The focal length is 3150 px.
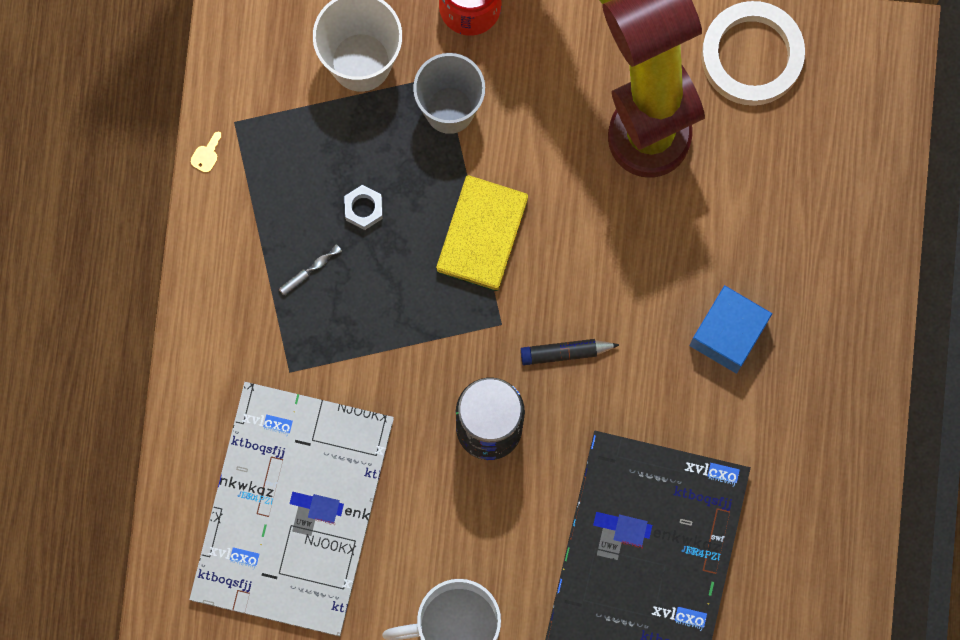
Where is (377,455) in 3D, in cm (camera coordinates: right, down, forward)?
(-10.6, 14.0, 326.2)

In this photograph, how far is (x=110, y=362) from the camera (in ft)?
13.061

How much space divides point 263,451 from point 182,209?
273 millimetres

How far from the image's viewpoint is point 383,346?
3294 millimetres

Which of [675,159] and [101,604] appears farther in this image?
[101,604]

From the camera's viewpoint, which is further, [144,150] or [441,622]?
[144,150]

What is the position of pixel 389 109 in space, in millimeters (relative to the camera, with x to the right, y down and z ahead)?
(-96, -223, 3333)

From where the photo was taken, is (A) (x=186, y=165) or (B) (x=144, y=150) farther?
(B) (x=144, y=150)

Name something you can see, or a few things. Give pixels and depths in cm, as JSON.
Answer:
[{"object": "block", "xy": [730, 329], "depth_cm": 324.1}, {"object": "cup", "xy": [449, 91], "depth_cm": 333.2}]

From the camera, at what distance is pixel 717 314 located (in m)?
3.243

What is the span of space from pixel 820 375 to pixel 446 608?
0.460 metres

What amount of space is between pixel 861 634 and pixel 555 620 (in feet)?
1.041

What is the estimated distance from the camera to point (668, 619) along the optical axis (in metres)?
3.229

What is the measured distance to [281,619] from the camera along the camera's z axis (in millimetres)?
3235

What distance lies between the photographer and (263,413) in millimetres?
3268

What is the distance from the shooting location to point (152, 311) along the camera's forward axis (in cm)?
399.1

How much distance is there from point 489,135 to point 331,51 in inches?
7.43

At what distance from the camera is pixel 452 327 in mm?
3297
